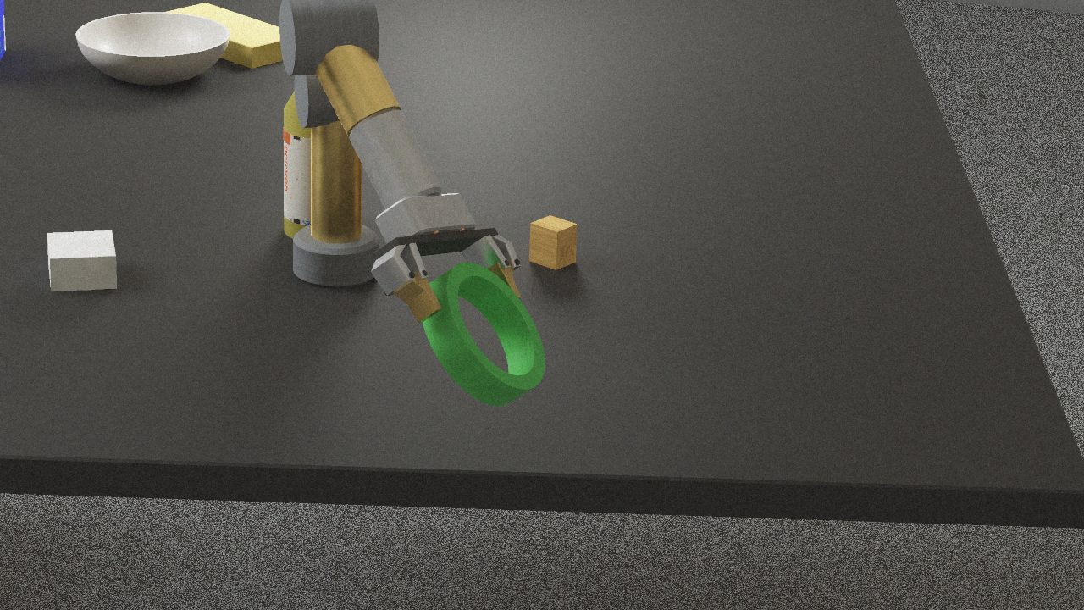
Of the bowl at (152, 46) and the block at (553, 242), the camera is farther from the bowl.
From the lens, pixel (439, 162) is about 2.49 m away.
The depth at pixel (320, 181) is 2.18 m.
